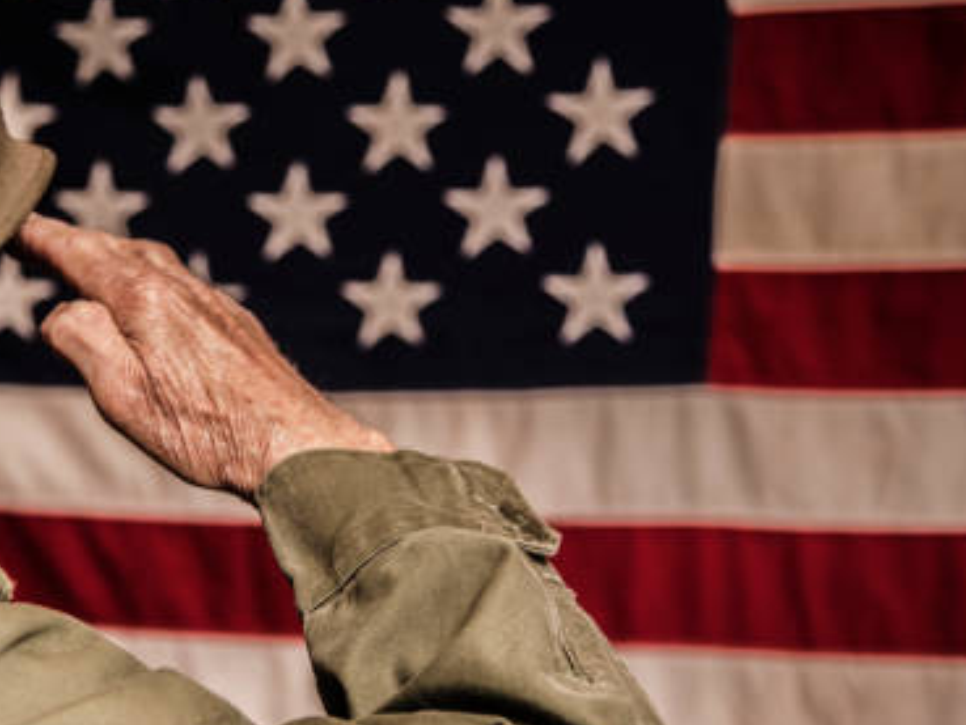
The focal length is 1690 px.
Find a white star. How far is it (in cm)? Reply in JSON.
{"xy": [498, 30], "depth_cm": 113.4}
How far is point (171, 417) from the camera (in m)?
0.82
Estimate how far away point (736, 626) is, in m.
1.16
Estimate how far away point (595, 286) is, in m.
1.14
